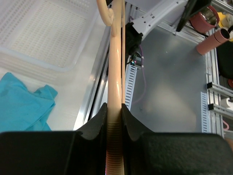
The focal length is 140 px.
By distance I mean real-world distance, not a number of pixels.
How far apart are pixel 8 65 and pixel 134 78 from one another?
0.425 metres

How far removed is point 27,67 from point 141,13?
1.866ft

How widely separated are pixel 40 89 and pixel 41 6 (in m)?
0.336

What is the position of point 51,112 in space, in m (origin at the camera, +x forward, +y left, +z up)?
(0.432, 0.199, -0.072)

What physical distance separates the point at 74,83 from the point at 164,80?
14.78 inches

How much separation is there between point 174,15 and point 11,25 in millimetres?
686

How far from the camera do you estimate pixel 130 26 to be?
0.446 metres

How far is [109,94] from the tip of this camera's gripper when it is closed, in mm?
27

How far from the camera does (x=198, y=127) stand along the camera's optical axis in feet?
1.943

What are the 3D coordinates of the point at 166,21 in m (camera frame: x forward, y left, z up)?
(0.734, -0.258, 0.348)

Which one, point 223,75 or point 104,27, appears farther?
point 223,75

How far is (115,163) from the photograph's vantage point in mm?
107

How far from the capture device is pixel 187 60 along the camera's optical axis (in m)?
0.701

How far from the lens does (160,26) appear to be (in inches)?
28.20

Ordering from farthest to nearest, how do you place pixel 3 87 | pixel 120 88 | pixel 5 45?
1. pixel 5 45
2. pixel 3 87
3. pixel 120 88

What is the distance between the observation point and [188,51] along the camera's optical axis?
72.6 centimetres

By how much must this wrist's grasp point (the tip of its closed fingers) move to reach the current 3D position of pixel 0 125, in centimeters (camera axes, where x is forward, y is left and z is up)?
(16.5, 25.9, -6.3)

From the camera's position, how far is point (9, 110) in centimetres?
34.1

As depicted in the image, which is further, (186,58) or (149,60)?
(186,58)

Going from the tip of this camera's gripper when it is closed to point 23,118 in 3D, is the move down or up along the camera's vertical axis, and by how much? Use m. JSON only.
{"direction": "down", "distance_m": 0.054}

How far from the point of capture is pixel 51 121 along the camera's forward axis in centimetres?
42.4

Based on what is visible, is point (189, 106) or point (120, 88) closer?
point (120, 88)

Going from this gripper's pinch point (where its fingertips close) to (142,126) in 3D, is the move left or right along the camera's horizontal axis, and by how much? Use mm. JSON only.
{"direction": "right", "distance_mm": 18}

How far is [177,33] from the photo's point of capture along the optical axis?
0.744 metres

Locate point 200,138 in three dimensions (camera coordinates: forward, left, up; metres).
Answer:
(0.033, -0.020, -0.012)

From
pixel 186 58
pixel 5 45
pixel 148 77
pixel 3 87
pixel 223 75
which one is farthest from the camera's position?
pixel 223 75

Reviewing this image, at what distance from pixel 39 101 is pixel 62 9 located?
38.7cm
